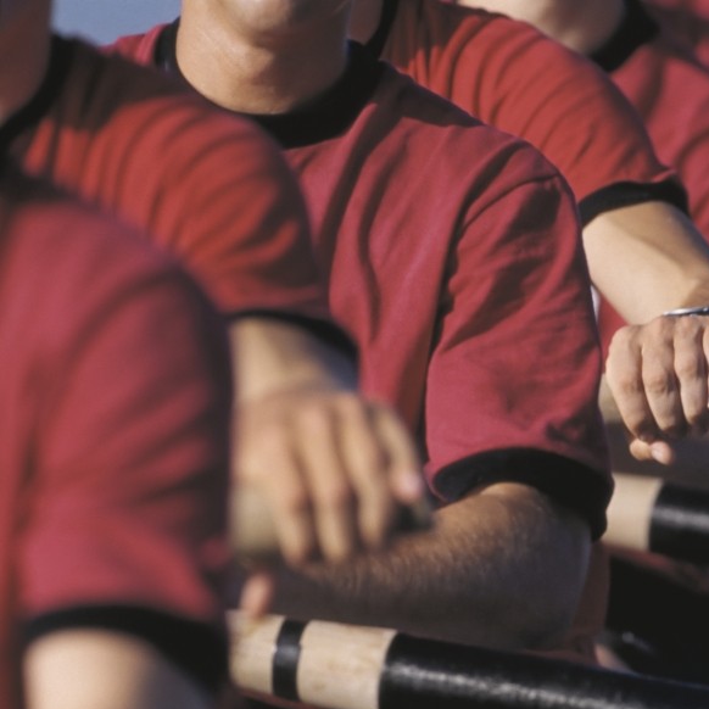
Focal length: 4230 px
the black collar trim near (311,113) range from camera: 302 cm.
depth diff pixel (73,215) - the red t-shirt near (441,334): -83 cm.
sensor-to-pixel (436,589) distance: 293 cm.
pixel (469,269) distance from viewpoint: 302 cm.
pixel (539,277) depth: 303 cm.
